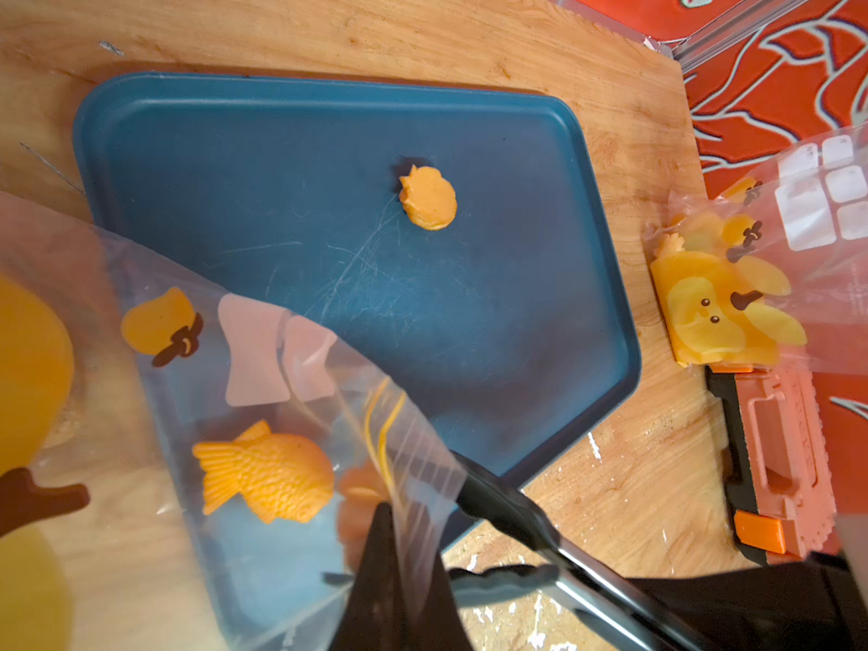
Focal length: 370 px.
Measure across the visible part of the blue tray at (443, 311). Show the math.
Physical span ≈ 42.1 cm
Edge pixels: (187, 73), (641, 360)
Apparent span = √((641 − 187)² + (360 − 73)²) = 537 px
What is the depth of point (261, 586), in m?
0.171
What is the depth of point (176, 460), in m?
0.159
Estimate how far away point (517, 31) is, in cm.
34.4
